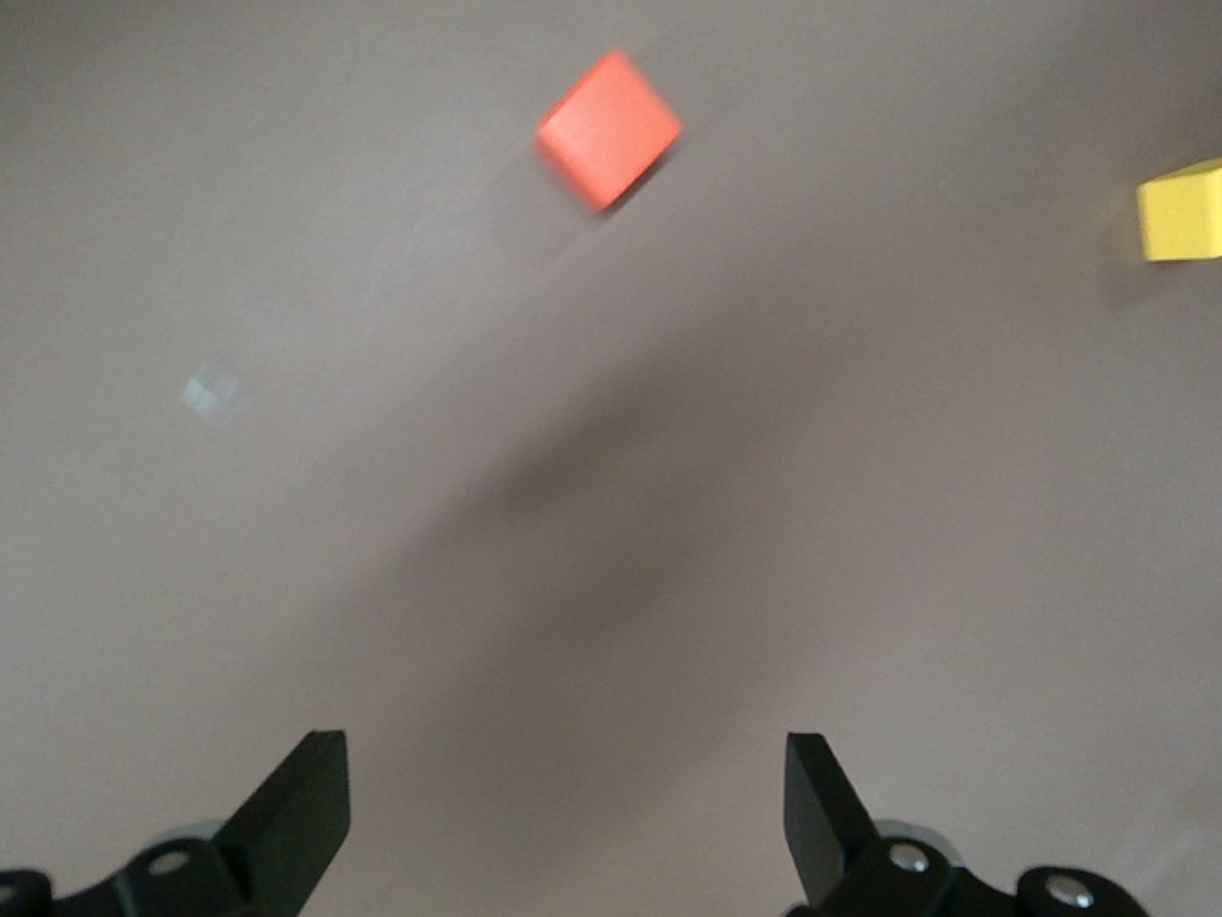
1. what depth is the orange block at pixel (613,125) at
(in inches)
13.8 in.
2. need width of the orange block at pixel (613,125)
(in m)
0.058 m.
